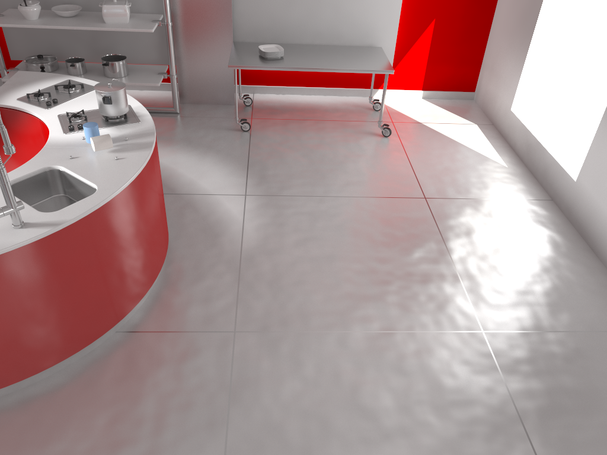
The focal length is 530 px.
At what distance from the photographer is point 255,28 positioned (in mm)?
5378

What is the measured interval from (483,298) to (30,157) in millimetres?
3211

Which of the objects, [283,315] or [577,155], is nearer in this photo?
[283,315]

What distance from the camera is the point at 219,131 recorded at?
523cm

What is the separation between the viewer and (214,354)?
2954 mm

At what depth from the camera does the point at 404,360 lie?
2.99m

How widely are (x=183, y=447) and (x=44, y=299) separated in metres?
0.96

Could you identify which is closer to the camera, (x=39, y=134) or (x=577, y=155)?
(x=39, y=134)

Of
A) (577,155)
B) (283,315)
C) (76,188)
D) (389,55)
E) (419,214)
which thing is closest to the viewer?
(76,188)

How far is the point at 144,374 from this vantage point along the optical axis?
282cm

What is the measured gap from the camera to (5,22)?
4.75m

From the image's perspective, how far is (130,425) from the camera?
2.57m

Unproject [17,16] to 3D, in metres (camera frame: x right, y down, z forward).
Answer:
(-2.67, -1.96, 4.90)

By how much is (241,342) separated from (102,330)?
30.3 inches

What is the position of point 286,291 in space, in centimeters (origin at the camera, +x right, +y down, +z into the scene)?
(-11, 41, 341)

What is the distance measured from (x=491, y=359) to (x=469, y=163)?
2405 mm

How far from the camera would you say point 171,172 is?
4552mm

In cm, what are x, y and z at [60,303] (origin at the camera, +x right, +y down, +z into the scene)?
(-119, 37, 258)

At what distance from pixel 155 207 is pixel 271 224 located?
1070 millimetres

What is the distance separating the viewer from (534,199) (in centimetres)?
448

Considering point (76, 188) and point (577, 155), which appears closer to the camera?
point (76, 188)

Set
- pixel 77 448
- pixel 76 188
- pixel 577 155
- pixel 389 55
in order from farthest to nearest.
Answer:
pixel 389 55 → pixel 577 155 → pixel 76 188 → pixel 77 448

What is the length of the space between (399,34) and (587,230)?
3003 millimetres
